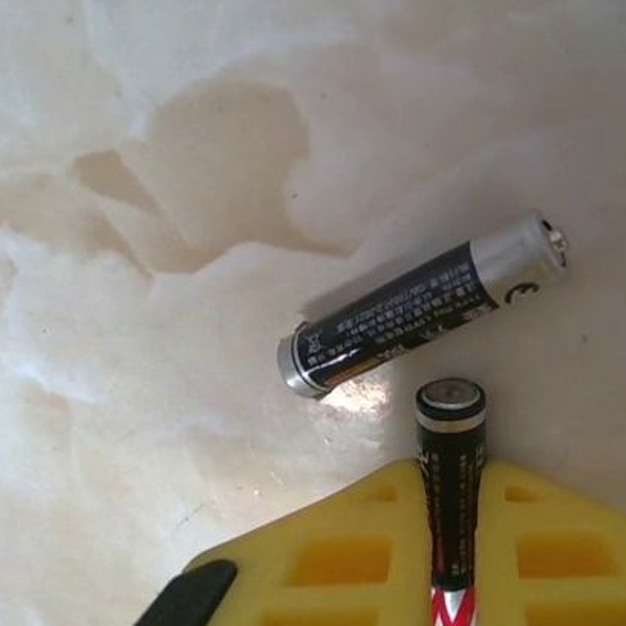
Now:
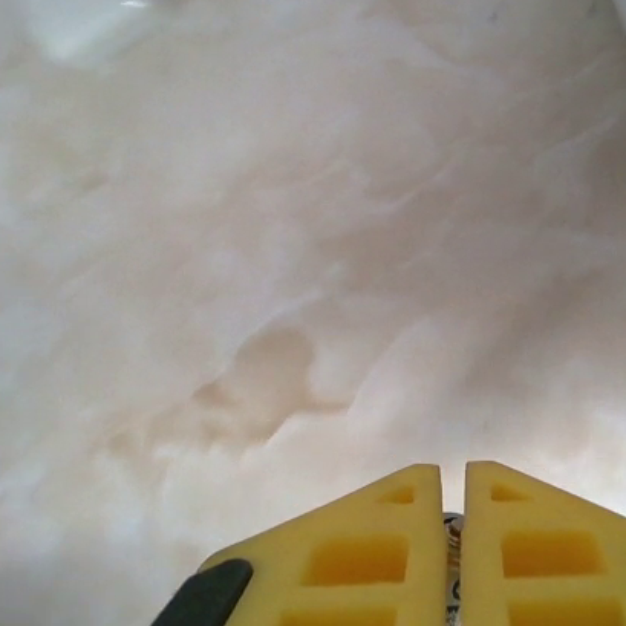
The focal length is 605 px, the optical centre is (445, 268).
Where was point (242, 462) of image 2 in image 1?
[147, 295]
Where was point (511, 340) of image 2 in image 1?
out of view
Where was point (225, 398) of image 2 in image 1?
[131, 184]
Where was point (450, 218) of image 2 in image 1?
out of view
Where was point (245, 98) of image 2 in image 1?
out of view
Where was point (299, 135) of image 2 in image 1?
out of view
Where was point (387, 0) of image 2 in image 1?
out of view
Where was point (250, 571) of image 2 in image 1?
on the gripper
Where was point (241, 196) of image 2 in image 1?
out of view
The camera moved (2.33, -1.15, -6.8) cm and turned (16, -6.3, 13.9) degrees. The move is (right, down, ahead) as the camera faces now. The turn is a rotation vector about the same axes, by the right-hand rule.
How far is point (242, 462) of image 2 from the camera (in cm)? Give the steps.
In image 1: (147, 295)
Lens distortion: small
With the camera's turn undone = (147, 295) rotated by (-16, 6.3, -13.9) degrees = (244, 531)
Parallax in y = 531 - 462 = 69 px
Pixels from centre = 531 - 268 = 263 px
Depth = (focal length * move down - pixels from centre * move ahead) / parallax = (605 * (-1.15) - 263 * (-6.8)) / 69 = (-695.75 - (-1788.4)) / 69 = 1092.65 / 69 = 15.8 cm
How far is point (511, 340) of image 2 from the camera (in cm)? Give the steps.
In image 1: out of view, so can't triangulate
Depth by eye: about 14.0 cm
